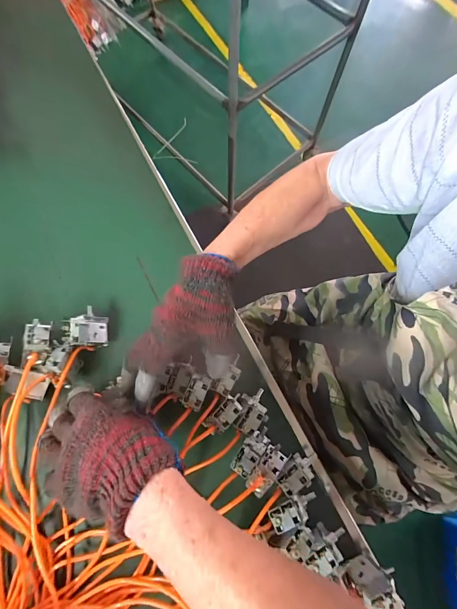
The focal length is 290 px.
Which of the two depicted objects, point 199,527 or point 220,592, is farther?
point 199,527

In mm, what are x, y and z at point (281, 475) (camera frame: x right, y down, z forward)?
(59, 191, 328)

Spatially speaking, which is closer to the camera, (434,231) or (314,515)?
(434,231)

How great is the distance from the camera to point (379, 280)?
482 millimetres

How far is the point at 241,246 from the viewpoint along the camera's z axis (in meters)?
0.345

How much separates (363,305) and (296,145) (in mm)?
1152

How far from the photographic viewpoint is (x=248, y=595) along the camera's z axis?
19.4 cm

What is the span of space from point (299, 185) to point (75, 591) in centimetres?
52.0

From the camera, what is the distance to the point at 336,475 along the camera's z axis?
441 mm

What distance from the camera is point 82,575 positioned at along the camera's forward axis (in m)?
0.318

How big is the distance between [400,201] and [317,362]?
250 mm

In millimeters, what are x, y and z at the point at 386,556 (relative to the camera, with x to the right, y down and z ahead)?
(478, 761, 894)

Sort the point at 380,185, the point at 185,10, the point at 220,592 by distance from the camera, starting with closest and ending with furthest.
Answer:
the point at 220,592 < the point at 380,185 < the point at 185,10

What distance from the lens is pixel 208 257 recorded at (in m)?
0.325

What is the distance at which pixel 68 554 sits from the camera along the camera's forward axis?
32.5 cm

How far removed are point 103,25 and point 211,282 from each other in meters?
1.413

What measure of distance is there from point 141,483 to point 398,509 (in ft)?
1.302

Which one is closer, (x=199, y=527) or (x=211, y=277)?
(x=199, y=527)

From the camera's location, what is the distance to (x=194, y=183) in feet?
4.133

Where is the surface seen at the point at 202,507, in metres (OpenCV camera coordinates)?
(-0.021, 0.162, 0.236)

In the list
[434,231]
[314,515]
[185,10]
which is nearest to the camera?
[434,231]

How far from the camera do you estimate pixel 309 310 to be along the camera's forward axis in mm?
519

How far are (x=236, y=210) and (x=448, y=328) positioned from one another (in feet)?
3.392
